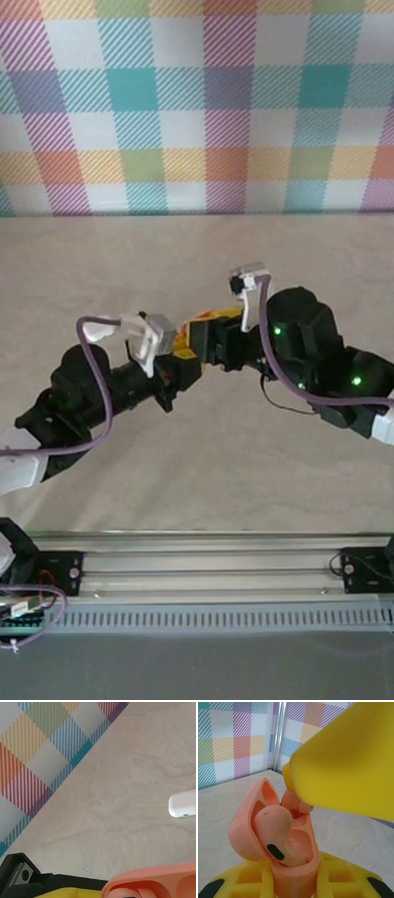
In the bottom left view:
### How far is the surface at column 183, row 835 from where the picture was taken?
43.9 cm from the camera.

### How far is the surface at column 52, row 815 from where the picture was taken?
65.4 cm from the camera.

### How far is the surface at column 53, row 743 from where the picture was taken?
74.0 cm from the camera.

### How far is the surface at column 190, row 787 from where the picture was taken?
48.7 cm from the camera.

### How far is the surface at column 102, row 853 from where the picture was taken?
50.9 cm from the camera.

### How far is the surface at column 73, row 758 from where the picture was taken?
78.9 cm from the camera.

